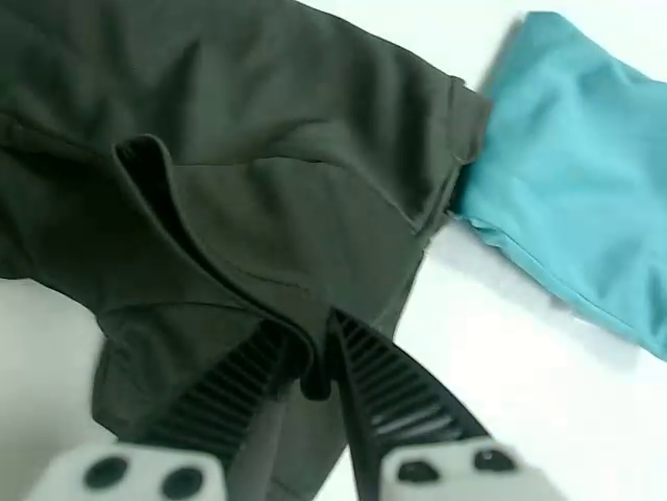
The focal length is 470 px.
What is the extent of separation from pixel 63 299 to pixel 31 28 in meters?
0.121

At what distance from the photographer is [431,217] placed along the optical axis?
0.733ft

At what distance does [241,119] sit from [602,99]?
0.193 m

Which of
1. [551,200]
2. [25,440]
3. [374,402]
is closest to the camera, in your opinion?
[374,402]

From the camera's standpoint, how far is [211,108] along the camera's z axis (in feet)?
0.706

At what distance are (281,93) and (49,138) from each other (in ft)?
0.337

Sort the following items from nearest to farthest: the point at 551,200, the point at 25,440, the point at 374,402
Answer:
the point at 374,402 < the point at 25,440 < the point at 551,200

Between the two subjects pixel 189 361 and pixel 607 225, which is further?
pixel 607 225

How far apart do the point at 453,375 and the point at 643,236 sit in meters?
0.126

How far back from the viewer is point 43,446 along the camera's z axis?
0.199m

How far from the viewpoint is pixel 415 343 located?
0.239 metres

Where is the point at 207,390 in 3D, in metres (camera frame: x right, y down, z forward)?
(-0.028, 0.029, 0.096)

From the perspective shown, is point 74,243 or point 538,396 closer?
point 74,243

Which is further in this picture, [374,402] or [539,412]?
[539,412]

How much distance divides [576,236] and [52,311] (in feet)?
0.826

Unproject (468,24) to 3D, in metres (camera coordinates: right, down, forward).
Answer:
(0.070, -0.127, 0.266)

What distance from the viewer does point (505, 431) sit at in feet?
0.800

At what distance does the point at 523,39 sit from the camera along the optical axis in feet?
0.873

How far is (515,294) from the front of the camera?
0.253 metres

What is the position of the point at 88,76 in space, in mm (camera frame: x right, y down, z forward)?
(-113, -77, 209)

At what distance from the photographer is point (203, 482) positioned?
0.231ft

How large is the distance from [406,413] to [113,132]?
0.181 meters

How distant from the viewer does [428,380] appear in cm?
9.9
